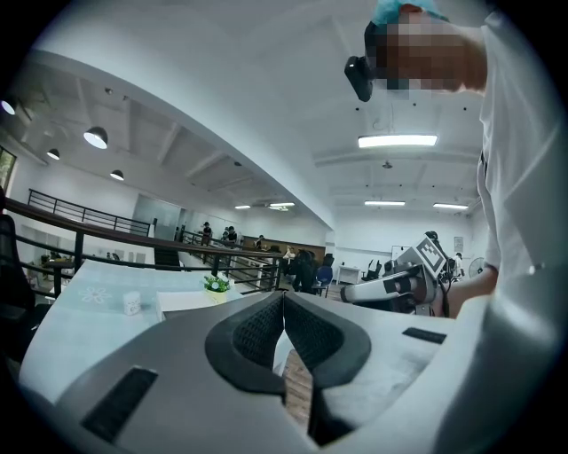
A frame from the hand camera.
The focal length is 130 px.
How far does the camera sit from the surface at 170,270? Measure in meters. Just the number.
0.97
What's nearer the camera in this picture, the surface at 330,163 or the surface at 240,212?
surface at 330,163
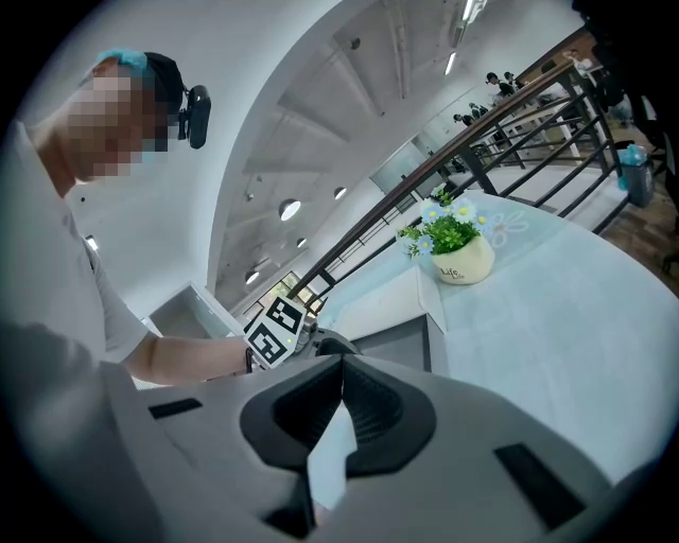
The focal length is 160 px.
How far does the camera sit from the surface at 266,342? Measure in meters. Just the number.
0.20
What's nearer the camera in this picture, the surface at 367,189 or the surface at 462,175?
surface at 462,175
